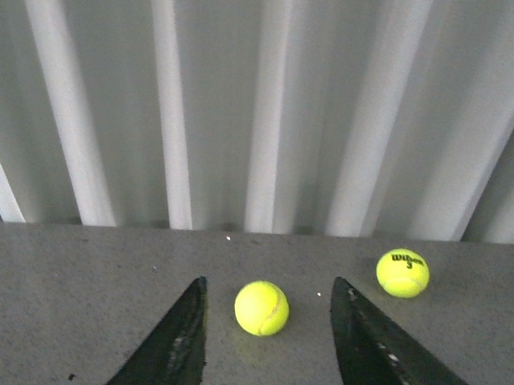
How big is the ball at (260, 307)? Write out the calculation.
Physical size ≈ 6.7 cm
Edge pixels: (242, 289), (281, 328)
Apparent size = √((281 − 242)² + (328 − 289)²) = 55 px
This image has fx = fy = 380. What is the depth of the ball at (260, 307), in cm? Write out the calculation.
Distance from the camera = focal length × physical size / apparent size = 380 × 6.7 / 55 = 46.3 cm
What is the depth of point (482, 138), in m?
0.56
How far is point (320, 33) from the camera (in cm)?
48.9
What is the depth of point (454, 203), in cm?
62.2
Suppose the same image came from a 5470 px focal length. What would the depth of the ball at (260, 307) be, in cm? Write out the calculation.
Distance from the camera = focal length × physical size / apparent size = 5470 × 6.7 / 55 = 666.3 cm
